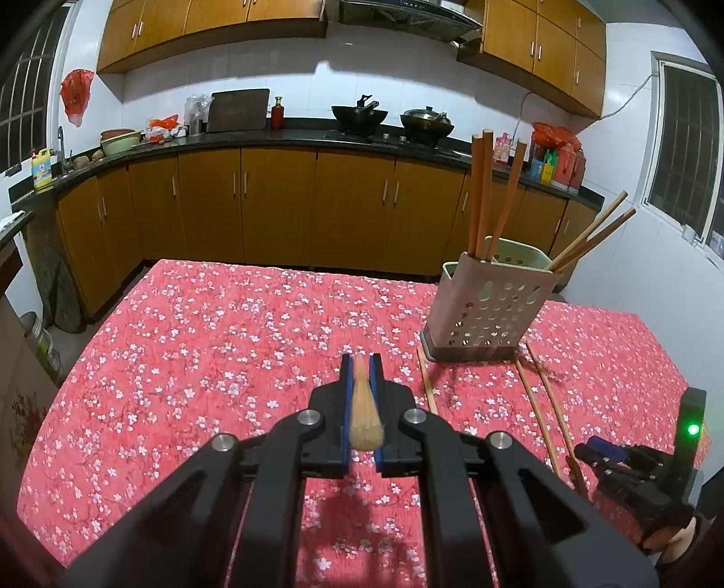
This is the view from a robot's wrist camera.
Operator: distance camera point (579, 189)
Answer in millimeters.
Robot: 1537 mm from the camera.
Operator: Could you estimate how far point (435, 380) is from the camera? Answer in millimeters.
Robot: Depth: 301 mm.
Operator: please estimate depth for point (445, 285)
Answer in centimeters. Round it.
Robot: Somewhere near 29 cm.
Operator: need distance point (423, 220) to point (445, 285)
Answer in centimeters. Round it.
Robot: Around 123 cm, point to point.
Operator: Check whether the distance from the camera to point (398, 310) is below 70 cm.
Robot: Yes
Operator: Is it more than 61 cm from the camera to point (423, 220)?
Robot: Yes
